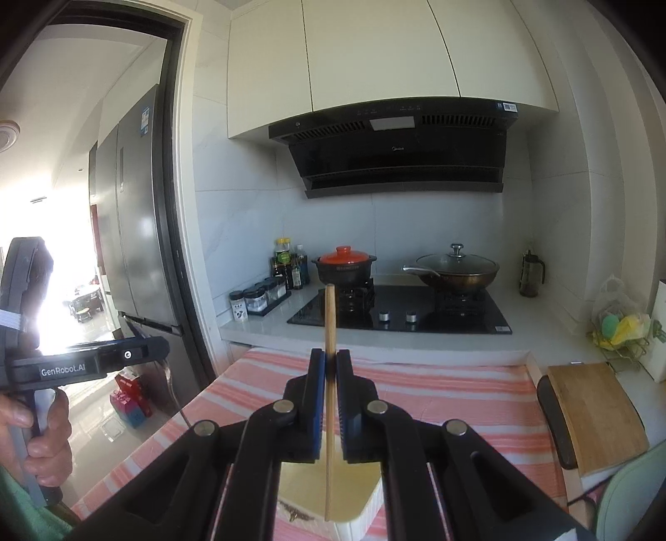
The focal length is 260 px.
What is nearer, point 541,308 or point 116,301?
point 541,308

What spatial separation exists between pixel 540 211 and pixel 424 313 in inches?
28.09

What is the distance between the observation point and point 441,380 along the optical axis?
579mm

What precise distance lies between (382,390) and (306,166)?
91.7 centimetres

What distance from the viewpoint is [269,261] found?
1.21m

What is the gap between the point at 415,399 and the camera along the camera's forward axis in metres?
0.54

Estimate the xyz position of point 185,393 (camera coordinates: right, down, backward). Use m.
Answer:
(-0.735, 0.544, -1.093)

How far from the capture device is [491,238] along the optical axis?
0.98 metres

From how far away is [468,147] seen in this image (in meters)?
0.76

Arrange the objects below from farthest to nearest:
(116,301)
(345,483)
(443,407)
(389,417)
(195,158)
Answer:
1. (116,301)
2. (195,158)
3. (443,407)
4. (345,483)
5. (389,417)

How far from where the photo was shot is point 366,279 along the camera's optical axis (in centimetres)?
98.3

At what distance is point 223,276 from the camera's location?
3.031 ft

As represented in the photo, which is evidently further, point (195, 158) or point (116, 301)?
point (116, 301)

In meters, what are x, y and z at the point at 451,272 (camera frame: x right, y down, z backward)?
(0.384, -0.048, -0.732)

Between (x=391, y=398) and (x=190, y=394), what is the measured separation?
102.7cm

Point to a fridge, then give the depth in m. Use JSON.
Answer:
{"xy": [137, 232], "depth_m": 0.862}

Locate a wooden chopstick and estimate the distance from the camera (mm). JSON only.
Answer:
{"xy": [330, 325], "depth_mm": 141}

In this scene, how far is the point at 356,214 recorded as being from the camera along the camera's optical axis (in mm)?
1183

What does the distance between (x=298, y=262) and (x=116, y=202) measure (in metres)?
1.01
